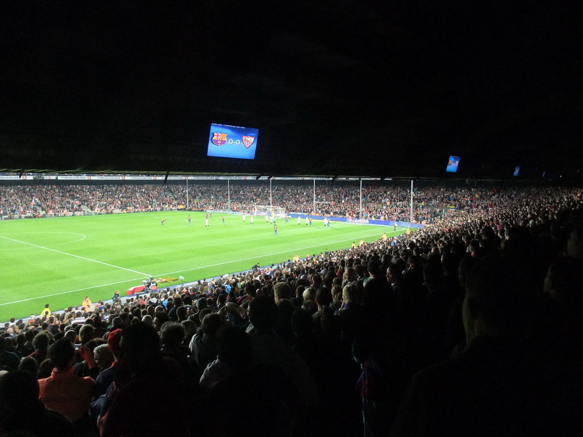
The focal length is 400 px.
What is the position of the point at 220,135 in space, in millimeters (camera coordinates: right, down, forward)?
(-2575, -3009, 14625)

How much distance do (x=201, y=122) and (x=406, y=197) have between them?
1772 inches

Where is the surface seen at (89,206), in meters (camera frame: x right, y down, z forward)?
(-30.84, -1.78, 61.34)

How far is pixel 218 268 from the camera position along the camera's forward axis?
25062mm

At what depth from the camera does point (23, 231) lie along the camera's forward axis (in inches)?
1517

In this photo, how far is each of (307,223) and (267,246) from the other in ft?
51.0

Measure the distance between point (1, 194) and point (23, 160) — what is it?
180 feet

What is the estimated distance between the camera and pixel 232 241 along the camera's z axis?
34625mm

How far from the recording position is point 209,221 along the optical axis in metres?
50.2

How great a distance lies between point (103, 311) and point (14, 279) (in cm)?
1187

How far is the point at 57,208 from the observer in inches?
2253

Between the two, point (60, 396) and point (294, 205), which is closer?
point (60, 396)

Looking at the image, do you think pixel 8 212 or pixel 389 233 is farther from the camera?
pixel 8 212

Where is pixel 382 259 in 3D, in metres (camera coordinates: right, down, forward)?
(2.18, 0.97, 9.62)

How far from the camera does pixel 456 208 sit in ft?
162

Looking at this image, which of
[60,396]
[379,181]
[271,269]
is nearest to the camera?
[60,396]

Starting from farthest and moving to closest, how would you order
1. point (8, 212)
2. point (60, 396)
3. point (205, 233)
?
point (8, 212) → point (205, 233) → point (60, 396)

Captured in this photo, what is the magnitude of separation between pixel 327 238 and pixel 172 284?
722 inches

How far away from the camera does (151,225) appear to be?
148ft

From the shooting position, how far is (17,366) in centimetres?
504

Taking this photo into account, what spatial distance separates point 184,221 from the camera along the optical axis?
49.9 m

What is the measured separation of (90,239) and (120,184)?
38275 millimetres

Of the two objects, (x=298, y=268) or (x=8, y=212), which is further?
(x=8, y=212)
